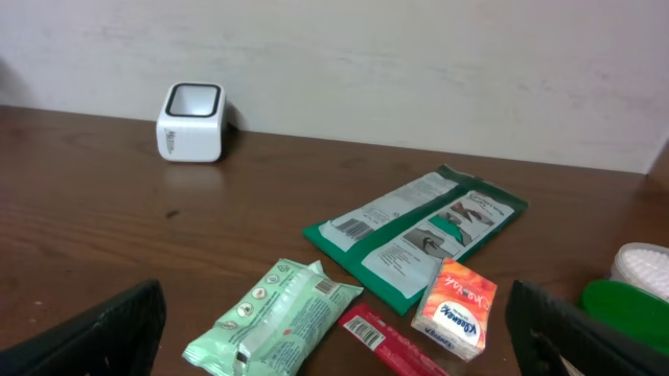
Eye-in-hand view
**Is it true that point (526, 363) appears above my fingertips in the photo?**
No

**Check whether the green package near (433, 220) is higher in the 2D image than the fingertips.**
Yes

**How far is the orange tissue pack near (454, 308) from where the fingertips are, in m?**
0.208 m

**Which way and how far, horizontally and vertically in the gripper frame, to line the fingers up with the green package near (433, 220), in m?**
0.117 m to the right; 0.131 m down

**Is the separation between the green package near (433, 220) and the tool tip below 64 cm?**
Yes

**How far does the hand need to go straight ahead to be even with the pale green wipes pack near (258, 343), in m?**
0.101 m

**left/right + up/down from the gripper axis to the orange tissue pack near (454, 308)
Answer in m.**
0.097 m to the right; 0.128 m down

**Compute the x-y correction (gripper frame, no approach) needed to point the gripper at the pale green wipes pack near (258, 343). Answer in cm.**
5.3 cm to the left; 13.1 cm down

